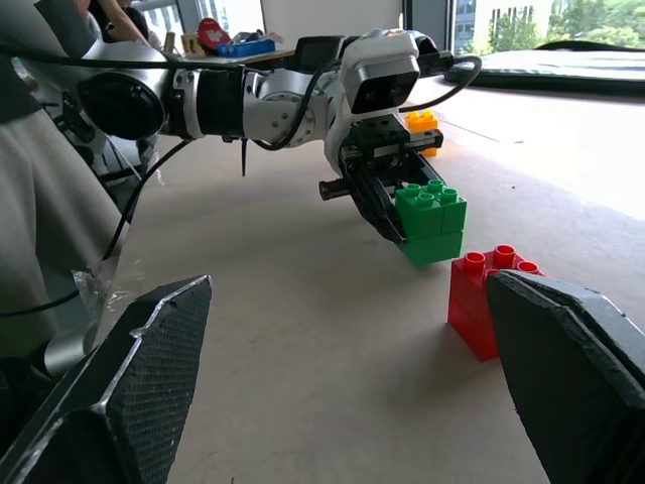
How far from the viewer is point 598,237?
249 millimetres

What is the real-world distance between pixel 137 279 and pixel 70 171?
62.1cm

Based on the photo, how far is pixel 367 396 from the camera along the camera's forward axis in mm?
171

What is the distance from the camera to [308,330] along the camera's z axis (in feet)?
0.69

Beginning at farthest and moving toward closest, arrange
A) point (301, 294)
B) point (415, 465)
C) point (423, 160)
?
point (423, 160)
point (301, 294)
point (415, 465)

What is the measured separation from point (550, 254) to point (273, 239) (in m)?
0.19

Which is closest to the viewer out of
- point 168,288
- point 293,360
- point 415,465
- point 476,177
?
point 168,288

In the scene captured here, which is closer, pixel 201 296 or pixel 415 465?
pixel 201 296

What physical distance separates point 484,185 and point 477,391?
0.22 meters

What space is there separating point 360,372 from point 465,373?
4.6cm

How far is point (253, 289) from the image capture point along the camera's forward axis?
248mm

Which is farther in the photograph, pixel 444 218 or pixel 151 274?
pixel 151 274

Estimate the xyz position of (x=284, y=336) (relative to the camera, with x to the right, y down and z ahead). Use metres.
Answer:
(-0.016, 0.050, 0.209)

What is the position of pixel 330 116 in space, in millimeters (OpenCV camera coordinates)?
(13, -102, 325)

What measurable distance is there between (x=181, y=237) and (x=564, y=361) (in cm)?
29.2

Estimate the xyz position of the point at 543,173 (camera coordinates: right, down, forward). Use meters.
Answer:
(0.197, -0.058, 0.339)

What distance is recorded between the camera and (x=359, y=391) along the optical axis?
0.569ft

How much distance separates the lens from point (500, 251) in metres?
0.18

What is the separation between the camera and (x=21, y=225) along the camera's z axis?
0.67 m

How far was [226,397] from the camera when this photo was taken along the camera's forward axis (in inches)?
6.95

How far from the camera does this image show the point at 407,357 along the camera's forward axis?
187mm

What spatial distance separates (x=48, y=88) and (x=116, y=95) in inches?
2.97

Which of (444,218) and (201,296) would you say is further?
(444,218)
